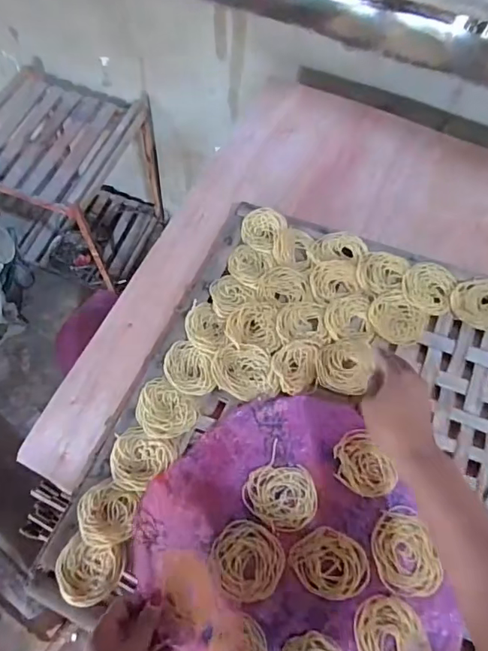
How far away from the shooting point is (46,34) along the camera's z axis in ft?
3.884

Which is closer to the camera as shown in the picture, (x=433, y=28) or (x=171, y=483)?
(x=171, y=483)

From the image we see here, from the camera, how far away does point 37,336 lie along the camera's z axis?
145.4cm

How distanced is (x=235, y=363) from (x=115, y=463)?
7.68 inches

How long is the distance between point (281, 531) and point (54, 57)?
1.287m

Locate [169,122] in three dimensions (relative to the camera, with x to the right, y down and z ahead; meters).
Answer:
(-0.205, -0.544, 1.272)

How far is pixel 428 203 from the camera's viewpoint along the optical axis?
789 millimetres

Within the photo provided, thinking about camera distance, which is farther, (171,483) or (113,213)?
(113,213)

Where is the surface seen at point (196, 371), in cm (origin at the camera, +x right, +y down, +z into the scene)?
(-6.5, 5.9, 63.2)

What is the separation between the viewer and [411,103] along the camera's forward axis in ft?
3.009

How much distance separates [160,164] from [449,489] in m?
1.230

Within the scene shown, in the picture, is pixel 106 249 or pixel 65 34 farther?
pixel 106 249

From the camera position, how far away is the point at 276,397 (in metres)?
0.625

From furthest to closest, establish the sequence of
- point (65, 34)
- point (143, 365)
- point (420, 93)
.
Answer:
point (65, 34) → point (420, 93) → point (143, 365)

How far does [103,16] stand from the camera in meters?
1.073

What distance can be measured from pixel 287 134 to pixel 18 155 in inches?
29.43

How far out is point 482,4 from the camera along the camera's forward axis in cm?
79.6

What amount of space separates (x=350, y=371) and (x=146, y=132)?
38.32 inches

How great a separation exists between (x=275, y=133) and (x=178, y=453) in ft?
1.888

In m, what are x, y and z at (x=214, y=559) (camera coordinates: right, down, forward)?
(-0.036, 0.260, 0.542)

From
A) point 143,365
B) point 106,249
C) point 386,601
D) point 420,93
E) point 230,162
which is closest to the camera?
point 386,601

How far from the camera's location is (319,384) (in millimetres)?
641

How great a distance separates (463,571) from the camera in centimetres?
41.6
